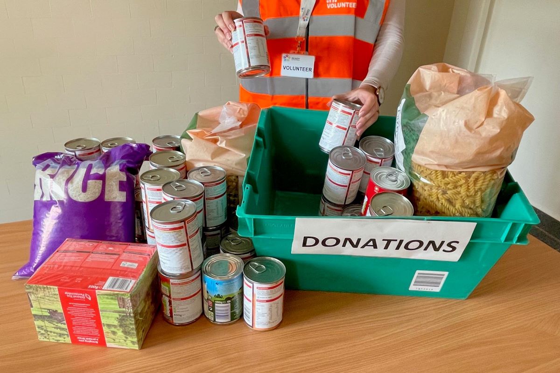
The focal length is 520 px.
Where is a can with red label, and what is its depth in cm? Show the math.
Location: (177, 236)
Edges: (171, 201), (183, 272)
Span in the image = √((183 − 171)² + (272 − 201)²) = 72 px
Actual span ≈ 11.3 cm
Distance = focal length × actual span ÷ span in the image = 520 × 11.3 ÷ 72 = 81.6 cm
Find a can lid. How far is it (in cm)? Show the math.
Location: (173, 210)
Edges: (149, 215), (196, 206)
Span in the image = √((196 − 149)² + (215 − 206)²) = 48 px
Actual span ≈ 7.4 cm
Distance = focal length × actual span ÷ span in the image = 520 × 7.4 ÷ 48 = 80.2 cm
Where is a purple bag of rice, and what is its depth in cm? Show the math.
Location: (83, 199)
Edges: (12, 277), (149, 146)
Span in the image = √((149 − 12)² + (277 − 146)²) = 190 px
Actual span ≈ 34.2 cm
Distance = focal length × actual span ÷ span in the image = 520 × 34.2 ÷ 190 = 93.6 cm
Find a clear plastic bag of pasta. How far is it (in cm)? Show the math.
Location: (458, 138)
Edges: (443, 215), (471, 72)
Span in the image = √((471 − 443)² + (215 − 72)²) = 146 px
Actual span ≈ 24.7 cm
Distance = focal length × actual span ÷ span in the image = 520 × 24.7 ÷ 146 = 88.0 cm
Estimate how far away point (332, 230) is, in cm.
82.4
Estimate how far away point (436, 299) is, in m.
0.95
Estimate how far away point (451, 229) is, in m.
0.82
